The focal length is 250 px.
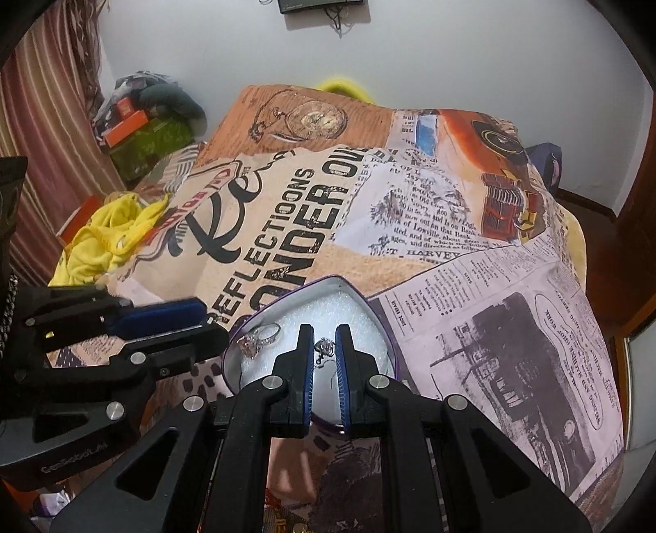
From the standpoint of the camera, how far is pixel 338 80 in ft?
3.384

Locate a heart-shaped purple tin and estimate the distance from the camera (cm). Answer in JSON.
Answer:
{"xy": [349, 289], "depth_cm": 16.7}

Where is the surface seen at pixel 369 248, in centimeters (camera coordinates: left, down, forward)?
(-4.4, -2.0, 22.2)

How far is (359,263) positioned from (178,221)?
20.9cm

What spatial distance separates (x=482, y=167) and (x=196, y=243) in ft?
1.647

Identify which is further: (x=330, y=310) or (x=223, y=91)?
(x=223, y=91)

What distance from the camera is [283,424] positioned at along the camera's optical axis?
6.5 centimetres

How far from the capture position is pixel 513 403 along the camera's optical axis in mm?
108

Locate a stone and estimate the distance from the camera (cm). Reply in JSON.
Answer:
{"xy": [250, 346], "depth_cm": 14.9}

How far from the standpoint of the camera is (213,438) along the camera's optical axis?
0.061 metres

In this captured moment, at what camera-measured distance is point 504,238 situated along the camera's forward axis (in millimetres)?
226

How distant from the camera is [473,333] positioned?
0.151 m

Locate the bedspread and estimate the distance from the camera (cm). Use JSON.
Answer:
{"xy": [410, 197], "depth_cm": 25.0}

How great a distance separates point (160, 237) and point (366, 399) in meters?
0.267

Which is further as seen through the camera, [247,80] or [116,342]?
[247,80]

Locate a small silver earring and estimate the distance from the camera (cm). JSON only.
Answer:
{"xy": [325, 347], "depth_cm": 14.6}

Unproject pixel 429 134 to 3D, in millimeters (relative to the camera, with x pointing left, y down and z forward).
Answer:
(-251, -312, 480)

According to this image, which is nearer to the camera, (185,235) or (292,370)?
(292,370)

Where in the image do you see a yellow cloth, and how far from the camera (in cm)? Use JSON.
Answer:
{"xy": [107, 242], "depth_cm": 43.8}

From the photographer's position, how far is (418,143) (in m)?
0.476

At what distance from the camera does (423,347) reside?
0.505ft

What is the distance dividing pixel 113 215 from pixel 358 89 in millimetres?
1212
